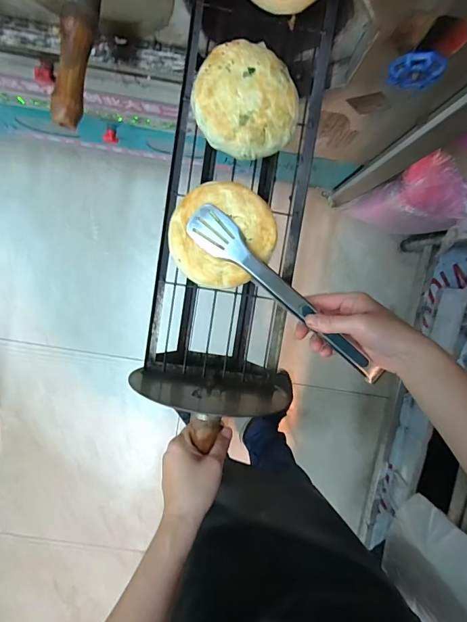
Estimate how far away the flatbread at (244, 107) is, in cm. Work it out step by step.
Opposite edges: (242, 39), (242, 160)
Actual span: about 13.2 cm
Apparent span = 160 - 39 = 121 px
Focal length: about 380 px
Depth = focal length * actual span / apparent span = 380 * 13.2 / 121 = 41.5 cm
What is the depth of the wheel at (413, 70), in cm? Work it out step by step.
Opposite edges: (387, 70), (445, 70)
Actual span: about 6.0 cm
Apparent span = 445 - 387 = 58 px
Depth = focal length * actual span / apparent span = 380 * 6.0 / 58 = 39.3 cm
